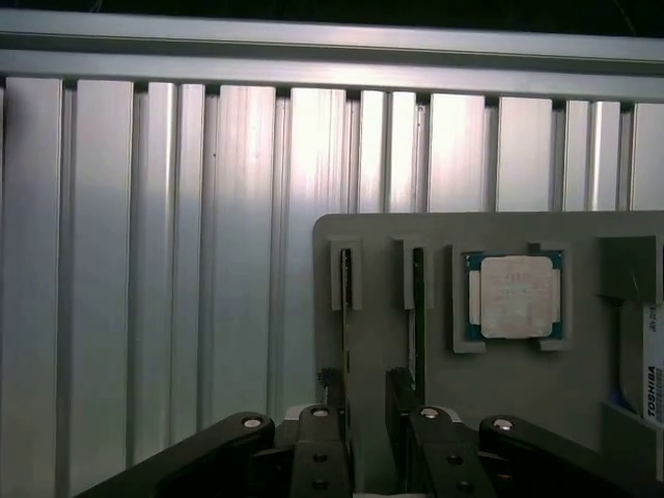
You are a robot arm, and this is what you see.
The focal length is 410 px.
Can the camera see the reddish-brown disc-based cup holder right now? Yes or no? No.
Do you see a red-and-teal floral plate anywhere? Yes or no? No.
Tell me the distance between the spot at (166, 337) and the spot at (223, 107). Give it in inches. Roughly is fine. 5 inches.
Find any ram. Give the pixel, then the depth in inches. (346, 301), 8 inches
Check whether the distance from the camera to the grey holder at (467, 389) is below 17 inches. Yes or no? Yes.
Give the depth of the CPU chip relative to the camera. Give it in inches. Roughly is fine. 8 inches.
